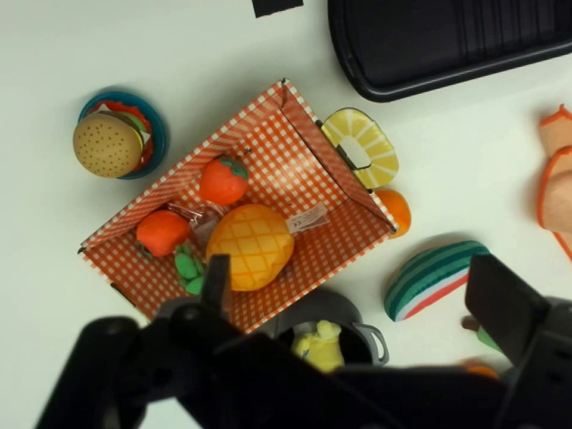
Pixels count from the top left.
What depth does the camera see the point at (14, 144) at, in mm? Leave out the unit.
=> 489
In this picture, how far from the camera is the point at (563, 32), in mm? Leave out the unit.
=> 448
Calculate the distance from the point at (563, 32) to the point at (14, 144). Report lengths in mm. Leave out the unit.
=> 595
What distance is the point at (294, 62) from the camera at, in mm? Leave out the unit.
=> 464
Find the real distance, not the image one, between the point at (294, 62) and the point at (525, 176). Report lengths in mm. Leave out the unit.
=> 289
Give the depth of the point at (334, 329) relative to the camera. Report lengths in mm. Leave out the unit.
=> 475
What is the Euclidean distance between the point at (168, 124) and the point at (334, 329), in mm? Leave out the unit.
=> 291
